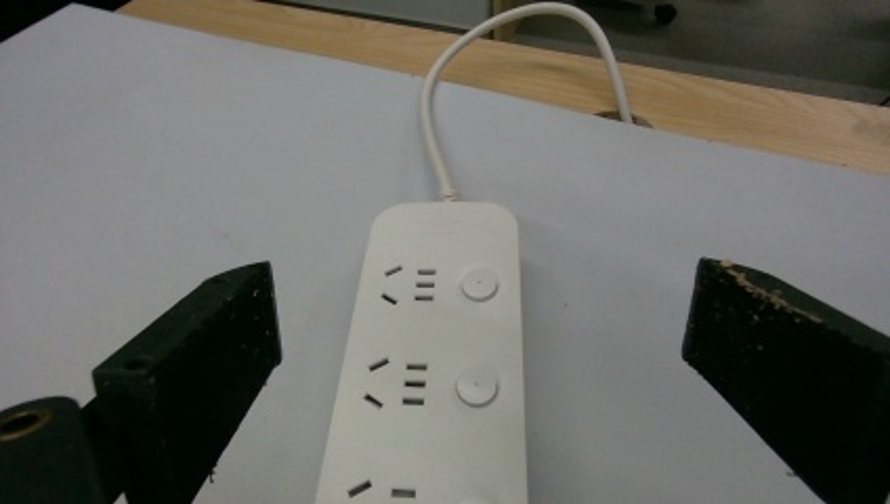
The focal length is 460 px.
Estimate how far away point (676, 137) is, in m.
0.27
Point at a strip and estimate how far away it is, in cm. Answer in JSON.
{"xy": [439, 355], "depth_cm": 17.0}
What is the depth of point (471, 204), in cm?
21.4
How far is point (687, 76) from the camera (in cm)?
32.9
